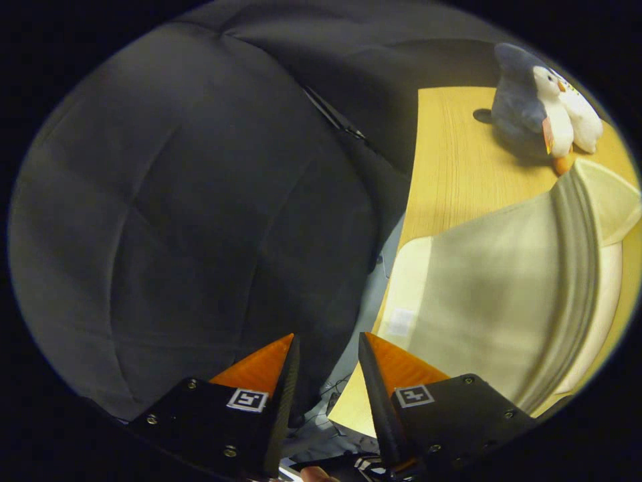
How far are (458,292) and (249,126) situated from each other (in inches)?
22.78

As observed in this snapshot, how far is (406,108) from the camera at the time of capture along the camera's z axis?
0.497 metres

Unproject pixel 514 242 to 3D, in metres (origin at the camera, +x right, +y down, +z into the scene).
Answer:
(0.230, -0.001, 0.186)

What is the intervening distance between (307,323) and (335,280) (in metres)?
0.187

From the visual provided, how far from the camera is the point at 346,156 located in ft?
2.259

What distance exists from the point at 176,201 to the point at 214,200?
0.093 meters

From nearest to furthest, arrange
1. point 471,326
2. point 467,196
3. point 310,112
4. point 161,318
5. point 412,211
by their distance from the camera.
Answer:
point 471,326
point 467,196
point 412,211
point 161,318
point 310,112

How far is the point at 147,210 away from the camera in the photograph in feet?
1.165

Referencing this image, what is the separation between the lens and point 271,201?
56.3 centimetres

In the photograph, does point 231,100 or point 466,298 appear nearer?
point 466,298

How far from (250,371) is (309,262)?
0.582m

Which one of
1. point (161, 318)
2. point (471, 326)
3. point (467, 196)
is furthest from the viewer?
point (161, 318)

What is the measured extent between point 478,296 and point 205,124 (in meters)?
0.624

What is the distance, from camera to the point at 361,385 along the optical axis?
258mm

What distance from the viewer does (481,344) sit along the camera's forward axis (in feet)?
0.572

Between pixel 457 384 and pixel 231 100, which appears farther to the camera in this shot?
pixel 231 100

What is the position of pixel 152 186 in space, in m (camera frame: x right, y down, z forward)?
(-0.361, -0.138, 0.355)

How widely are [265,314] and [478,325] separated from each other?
0.553 metres

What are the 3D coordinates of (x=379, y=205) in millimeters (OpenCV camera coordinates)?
(225, -160, 819)

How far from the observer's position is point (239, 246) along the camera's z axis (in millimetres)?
530

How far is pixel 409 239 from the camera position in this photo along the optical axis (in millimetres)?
316

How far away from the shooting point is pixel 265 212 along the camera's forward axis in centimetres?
56.1

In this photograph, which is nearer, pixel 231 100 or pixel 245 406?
pixel 245 406
